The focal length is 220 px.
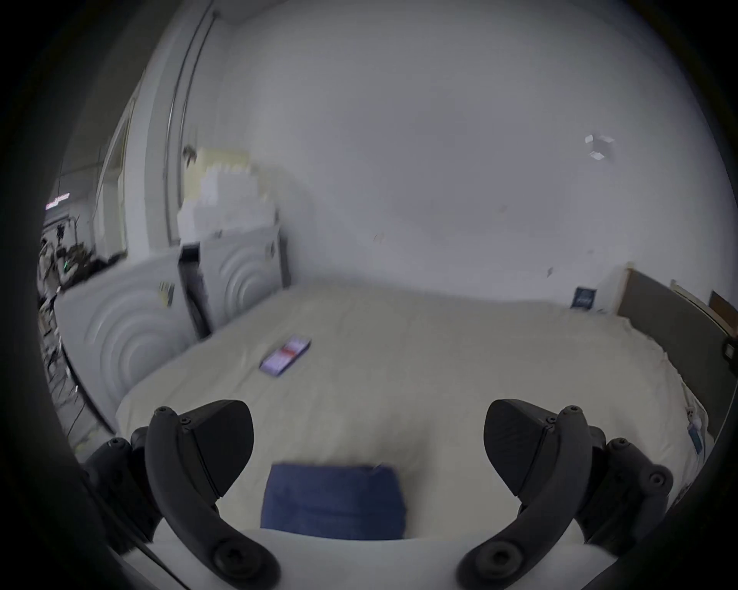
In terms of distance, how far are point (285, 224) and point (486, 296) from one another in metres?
1.31

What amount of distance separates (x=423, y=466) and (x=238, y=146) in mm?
2031

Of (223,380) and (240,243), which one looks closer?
(223,380)

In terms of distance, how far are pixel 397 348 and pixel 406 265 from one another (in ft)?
2.02

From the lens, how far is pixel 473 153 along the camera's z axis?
2.798 ft

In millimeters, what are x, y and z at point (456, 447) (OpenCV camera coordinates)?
(172, 302, 341)

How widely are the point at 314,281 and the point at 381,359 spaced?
82.0 cm

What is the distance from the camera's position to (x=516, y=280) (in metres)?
1.00

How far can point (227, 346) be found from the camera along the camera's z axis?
2.108 ft

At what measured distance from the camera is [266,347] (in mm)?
654

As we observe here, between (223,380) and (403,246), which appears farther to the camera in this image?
(403,246)

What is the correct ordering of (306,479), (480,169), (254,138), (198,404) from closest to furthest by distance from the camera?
(306,479), (198,404), (480,169), (254,138)

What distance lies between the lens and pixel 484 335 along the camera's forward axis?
2.380 feet

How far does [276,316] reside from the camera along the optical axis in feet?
2.81

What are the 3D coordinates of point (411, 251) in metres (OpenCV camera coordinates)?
(0.223, -0.235, 1.142)

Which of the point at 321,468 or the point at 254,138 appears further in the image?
the point at 254,138

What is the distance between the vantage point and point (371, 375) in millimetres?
552

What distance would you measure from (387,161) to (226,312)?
3.648ft

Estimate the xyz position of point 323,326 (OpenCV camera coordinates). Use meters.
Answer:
(-0.171, 0.115, 0.798)

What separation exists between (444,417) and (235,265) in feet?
3.44

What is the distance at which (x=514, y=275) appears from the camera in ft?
3.28

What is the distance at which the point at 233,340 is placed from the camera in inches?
26.79

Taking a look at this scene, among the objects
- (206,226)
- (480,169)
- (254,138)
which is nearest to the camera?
(206,226)
